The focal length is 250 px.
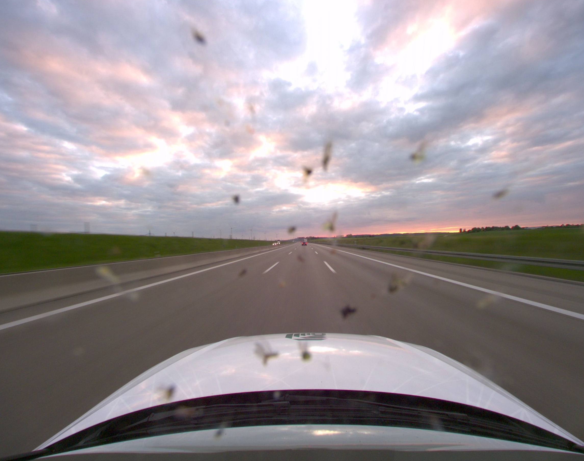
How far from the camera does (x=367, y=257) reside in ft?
70.5

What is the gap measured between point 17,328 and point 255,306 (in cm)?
428

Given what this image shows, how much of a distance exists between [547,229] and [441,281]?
31.9 feet

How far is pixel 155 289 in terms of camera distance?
8.26 m

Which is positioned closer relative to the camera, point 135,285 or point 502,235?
point 135,285

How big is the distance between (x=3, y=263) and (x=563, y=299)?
38.6 m

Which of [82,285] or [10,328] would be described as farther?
[82,285]

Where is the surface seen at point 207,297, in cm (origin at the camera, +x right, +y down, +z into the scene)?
(-233, 185, 692)

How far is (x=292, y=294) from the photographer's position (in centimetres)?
689

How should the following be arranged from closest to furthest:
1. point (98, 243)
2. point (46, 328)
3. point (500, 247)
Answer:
1. point (46, 328)
2. point (500, 247)
3. point (98, 243)

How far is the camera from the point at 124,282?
954 centimetres

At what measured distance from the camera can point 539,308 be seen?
4.88 m

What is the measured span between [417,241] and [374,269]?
16.4m

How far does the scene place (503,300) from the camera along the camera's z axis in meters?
5.61

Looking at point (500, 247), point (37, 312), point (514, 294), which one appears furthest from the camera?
point (500, 247)

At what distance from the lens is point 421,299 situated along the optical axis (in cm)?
603

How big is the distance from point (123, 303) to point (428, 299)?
7.81m

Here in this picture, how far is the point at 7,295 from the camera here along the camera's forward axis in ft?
19.8

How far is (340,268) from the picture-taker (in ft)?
44.2

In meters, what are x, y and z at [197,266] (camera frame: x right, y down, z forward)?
(-5.89, 2.25, 15.70)

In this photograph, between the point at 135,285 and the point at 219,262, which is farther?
the point at 219,262

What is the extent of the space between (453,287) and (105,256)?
42.7 m

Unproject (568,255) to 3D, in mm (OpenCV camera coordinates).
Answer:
(11187, 1005, 9472)
